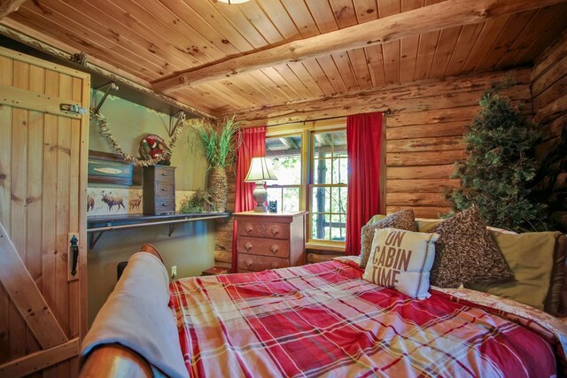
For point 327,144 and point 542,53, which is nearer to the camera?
point 542,53

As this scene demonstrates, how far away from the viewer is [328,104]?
2902 millimetres

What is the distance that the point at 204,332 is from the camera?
0.95 m

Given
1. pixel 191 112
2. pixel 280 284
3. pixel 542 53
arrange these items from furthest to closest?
pixel 191 112
pixel 542 53
pixel 280 284

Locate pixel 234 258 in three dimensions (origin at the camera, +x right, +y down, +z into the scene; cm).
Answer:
(-59, 83, 296)

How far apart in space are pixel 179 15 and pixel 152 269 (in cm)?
159

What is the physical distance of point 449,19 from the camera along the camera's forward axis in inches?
58.3

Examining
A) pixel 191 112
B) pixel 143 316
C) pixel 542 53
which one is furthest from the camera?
pixel 191 112

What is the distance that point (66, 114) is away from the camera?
157 cm

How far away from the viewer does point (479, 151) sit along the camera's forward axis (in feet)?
6.38

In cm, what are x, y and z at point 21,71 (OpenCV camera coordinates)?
(-151, -68, 142)

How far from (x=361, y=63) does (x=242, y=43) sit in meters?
1.05

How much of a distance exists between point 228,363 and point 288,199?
8.33ft

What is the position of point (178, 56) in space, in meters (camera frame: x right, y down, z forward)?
(-0.89, -1.13, 2.10)

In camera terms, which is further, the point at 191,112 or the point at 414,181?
the point at 191,112

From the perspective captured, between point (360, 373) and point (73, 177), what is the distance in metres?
1.92

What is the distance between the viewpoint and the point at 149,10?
157 cm

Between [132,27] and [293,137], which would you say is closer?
[132,27]

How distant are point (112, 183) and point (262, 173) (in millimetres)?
1437

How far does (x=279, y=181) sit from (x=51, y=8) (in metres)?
2.49

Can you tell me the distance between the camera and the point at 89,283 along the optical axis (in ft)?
6.91

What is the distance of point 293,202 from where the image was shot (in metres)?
3.23

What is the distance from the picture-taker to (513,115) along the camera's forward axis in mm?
1847
